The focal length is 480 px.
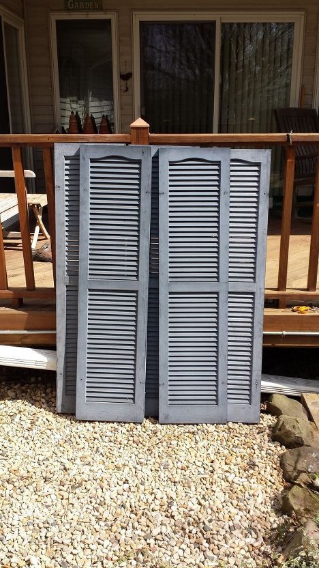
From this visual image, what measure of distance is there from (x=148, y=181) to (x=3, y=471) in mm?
1674

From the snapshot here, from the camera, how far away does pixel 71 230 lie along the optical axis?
2.71 m

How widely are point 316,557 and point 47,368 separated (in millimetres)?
1833

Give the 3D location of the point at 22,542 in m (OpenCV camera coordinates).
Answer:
(-0.58, 1.09, 2.04)

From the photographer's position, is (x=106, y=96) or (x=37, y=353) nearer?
(x=37, y=353)

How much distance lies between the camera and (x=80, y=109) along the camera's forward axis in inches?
241

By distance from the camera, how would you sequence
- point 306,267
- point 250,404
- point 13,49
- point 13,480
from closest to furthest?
point 13,480, point 250,404, point 306,267, point 13,49

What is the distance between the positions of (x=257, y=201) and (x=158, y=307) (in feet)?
2.65

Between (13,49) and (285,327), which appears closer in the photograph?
(285,327)

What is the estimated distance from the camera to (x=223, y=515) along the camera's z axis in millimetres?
2166

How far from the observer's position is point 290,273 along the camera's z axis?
3605mm

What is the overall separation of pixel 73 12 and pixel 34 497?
5.49 metres

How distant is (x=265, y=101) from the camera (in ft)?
20.3

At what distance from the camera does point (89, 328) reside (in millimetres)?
2725

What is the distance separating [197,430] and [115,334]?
28.0 inches

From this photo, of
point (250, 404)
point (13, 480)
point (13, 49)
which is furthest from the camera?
point (13, 49)

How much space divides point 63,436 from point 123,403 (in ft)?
1.25

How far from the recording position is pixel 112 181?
103 inches

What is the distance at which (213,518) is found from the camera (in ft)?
7.07

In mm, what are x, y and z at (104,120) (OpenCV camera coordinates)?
(-668, -1986, 5848)

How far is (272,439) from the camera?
2.68 meters

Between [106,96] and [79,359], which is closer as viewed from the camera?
[79,359]

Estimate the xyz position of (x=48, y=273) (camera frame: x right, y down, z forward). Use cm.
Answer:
(-87, -8, 378)
